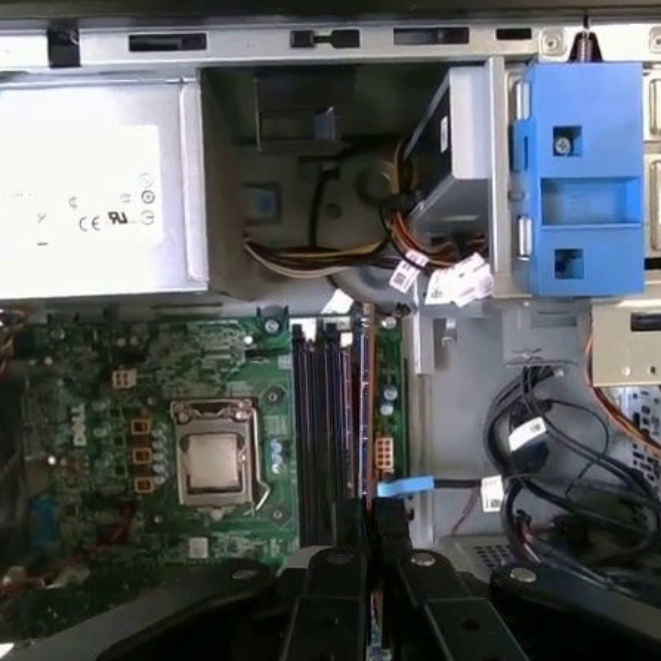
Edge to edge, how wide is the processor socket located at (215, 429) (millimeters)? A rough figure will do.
50 mm.
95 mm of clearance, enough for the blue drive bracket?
Yes.
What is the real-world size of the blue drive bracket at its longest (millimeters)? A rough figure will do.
81 mm.
